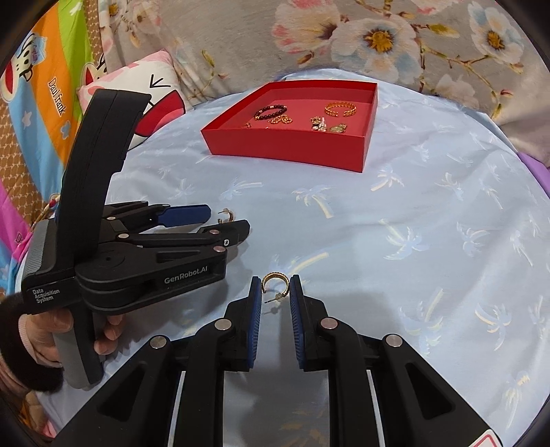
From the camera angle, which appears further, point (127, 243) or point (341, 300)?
point (341, 300)

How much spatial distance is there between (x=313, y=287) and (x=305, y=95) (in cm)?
41.8

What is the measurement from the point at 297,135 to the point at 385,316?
8.09 inches

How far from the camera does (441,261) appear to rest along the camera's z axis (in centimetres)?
13.7

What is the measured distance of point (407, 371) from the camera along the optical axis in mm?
47

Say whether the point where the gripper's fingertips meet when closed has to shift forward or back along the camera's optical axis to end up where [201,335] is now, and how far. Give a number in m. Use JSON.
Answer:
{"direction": "back", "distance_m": 0.061}

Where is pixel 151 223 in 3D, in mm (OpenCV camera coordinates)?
(-109, -7, 163)

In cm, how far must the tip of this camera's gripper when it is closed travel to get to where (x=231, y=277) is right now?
5.0

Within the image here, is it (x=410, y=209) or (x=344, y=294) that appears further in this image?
(x=410, y=209)

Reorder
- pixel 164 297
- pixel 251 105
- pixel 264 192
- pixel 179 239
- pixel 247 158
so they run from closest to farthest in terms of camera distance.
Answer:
pixel 164 297 < pixel 179 239 < pixel 264 192 < pixel 247 158 < pixel 251 105

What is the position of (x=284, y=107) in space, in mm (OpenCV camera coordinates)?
(17, -254, 384)

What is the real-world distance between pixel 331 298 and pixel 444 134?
349 millimetres

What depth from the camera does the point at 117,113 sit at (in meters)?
0.06

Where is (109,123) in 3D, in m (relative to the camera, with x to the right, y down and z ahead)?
(-0.073, -0.047, 0.063)

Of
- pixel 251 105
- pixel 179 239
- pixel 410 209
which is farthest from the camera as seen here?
pixel 251 105

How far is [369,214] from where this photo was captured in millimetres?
186

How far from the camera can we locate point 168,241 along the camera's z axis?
0.356 feet

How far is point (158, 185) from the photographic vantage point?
0.29 m

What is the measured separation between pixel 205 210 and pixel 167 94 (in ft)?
1.78

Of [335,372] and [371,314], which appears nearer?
[335,372]

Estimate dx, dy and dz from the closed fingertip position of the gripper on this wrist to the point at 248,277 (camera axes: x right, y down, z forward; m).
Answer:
(-0.022, 0.000, 0.032)

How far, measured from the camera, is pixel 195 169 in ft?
0.98

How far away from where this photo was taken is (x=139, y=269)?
82 mm

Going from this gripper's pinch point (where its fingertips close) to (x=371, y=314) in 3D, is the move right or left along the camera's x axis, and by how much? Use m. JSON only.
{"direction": "right", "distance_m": 0.063}

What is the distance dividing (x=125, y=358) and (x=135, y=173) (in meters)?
0.36

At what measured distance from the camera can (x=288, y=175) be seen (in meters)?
0.24

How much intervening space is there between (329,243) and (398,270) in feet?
0.20
